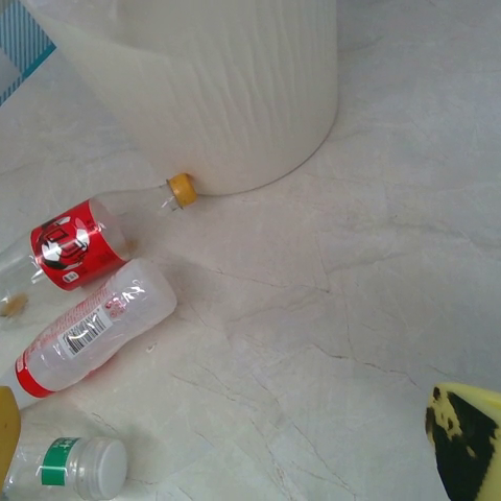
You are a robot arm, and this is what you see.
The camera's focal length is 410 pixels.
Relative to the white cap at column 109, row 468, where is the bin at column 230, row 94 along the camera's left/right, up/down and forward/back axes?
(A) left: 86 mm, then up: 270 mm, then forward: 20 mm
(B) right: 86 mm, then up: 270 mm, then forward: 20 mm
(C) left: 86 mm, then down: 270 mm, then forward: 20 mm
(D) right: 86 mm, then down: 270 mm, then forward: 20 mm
B
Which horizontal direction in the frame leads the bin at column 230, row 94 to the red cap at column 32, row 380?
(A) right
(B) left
B
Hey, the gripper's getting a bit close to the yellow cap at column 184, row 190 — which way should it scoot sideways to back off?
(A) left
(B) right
B
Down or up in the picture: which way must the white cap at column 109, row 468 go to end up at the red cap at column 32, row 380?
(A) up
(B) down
A
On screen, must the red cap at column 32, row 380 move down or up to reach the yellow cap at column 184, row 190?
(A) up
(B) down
A
